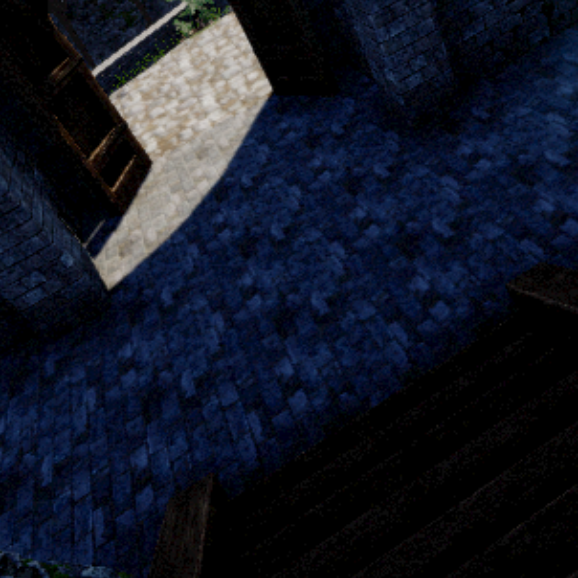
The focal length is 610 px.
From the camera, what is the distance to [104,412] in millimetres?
6665

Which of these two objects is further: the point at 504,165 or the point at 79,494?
the point at 504,165

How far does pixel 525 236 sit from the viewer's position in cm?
572

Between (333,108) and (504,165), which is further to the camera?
(333,108)

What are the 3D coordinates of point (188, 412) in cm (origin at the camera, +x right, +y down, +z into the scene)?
(-89, 109, 615)

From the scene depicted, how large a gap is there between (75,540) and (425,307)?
140 inches

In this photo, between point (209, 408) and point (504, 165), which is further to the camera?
point (504, 165)

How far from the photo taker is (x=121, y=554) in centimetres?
544

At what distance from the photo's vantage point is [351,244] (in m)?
6.76

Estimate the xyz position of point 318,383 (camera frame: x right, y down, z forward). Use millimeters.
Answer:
(302, 798, 5677)

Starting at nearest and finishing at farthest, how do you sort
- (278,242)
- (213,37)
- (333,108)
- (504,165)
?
(504,165) < (278,242) < (333,108) < (213,37)

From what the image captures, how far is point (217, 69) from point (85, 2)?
19062 mm

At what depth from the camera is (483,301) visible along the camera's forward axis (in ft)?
17.9

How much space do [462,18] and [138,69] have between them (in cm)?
1161

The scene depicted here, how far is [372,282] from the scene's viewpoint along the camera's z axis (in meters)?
6.23

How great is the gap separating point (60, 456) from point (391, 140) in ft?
16.9

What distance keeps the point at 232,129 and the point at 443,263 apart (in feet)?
17.5

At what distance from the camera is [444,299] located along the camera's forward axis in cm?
566

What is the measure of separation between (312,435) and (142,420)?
1.88 m

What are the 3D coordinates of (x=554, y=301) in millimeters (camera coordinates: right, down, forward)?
(1796, 70, 4016)

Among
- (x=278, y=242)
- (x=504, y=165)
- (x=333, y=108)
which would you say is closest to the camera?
(x=504, y=165)

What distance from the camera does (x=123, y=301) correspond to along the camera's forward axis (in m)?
7.89

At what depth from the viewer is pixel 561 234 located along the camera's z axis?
5541 millimetres
